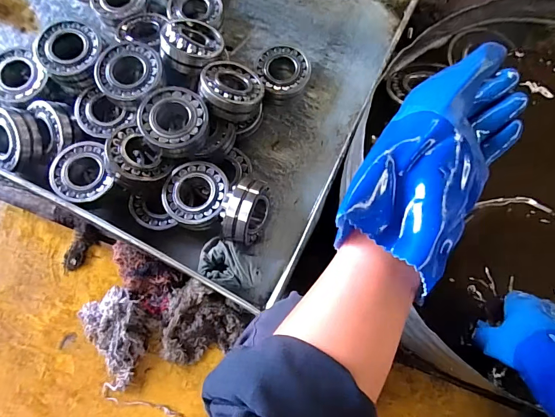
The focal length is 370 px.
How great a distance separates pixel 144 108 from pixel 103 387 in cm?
53.5

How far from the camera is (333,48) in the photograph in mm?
774

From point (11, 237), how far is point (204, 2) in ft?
2.07

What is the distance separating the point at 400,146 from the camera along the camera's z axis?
0.874 feet

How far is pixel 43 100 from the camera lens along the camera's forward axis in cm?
64.0

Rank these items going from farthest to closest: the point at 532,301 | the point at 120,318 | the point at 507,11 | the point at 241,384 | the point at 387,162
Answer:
the point at 120,318 > the point at 507,11 > the point at 532,301 > the point at 387,162 > the point at 241,384

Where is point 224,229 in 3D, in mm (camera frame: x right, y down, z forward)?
(-86, 35, 607)

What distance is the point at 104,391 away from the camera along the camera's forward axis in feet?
2.35

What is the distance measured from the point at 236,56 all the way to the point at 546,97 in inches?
21.96

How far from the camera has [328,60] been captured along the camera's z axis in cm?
76.8

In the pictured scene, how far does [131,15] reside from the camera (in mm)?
736

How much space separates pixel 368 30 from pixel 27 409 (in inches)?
40.15

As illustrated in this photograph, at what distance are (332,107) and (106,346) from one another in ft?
2.14

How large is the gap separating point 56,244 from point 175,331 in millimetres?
315

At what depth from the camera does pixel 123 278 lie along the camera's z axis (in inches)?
29.14

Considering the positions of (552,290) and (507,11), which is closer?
(552,290)

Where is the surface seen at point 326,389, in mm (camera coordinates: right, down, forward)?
(31, 114, 235)

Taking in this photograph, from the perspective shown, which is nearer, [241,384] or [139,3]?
[241,384]

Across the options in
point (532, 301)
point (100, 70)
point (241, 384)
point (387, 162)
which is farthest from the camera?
point (100, 70)

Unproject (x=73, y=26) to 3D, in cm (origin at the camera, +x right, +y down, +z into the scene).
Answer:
(-34.9, -31.1, 63.3)

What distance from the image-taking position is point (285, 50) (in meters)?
0.74

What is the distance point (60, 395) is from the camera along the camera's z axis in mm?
719

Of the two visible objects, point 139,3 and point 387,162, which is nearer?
point 387,162
